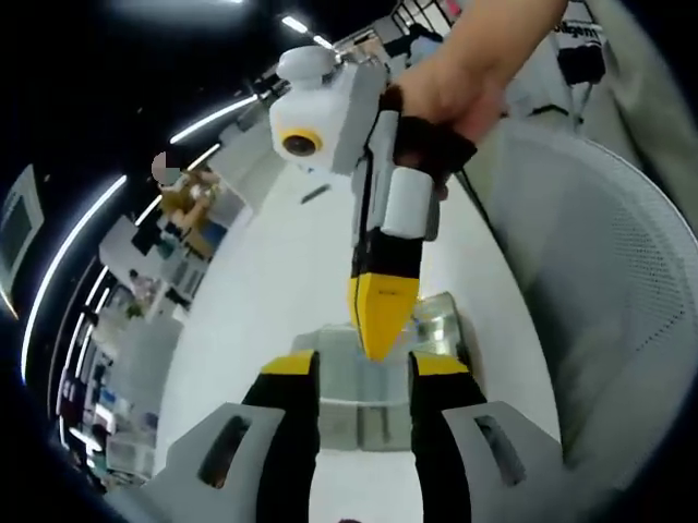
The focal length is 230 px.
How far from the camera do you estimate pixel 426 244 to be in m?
0.357

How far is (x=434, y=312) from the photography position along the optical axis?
0.786 ft

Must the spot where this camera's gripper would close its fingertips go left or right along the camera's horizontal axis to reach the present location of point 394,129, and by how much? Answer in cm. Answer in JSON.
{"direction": "right", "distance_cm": 2.1}

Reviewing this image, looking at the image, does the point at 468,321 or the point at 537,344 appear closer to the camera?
the point at 537,344

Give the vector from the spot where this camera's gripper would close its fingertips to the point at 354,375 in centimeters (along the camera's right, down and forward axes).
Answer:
(-0.3, 10.0, 13.5)

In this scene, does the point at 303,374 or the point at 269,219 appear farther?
the point at 269,219

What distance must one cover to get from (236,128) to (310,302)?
507.3 cm

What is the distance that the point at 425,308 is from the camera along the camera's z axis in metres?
0.247

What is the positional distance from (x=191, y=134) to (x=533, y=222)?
15.853ft

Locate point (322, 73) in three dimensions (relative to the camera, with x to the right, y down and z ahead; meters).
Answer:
(-0.023, -0.112, 0.110)

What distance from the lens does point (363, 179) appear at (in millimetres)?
156

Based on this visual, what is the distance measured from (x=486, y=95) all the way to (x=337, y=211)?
49.5 centimetres

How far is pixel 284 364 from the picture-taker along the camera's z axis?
8.6 centimetres

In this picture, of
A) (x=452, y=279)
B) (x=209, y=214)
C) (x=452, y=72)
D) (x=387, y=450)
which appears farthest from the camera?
(x=209, y=214)

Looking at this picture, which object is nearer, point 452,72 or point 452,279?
point 452,72

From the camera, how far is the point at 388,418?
21.8cm

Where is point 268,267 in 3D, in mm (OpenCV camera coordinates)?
(-253, 38, 614)

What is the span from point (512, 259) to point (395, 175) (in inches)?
10.30

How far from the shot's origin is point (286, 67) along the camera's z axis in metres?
0.102

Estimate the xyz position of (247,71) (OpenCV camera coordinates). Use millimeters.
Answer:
(-2053, -3334, 2862)

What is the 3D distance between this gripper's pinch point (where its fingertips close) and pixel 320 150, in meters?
0.120

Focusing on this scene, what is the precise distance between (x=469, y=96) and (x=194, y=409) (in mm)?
804

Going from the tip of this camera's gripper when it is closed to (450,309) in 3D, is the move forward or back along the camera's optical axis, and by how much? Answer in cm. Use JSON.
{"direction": "forward", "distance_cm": 9.8}

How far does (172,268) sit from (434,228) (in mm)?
3102

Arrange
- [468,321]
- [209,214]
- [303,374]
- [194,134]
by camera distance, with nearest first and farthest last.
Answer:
[303,374]
[468,321]
[209,214]
[194,134]

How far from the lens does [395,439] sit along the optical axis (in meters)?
0.195

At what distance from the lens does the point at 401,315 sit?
0.111m
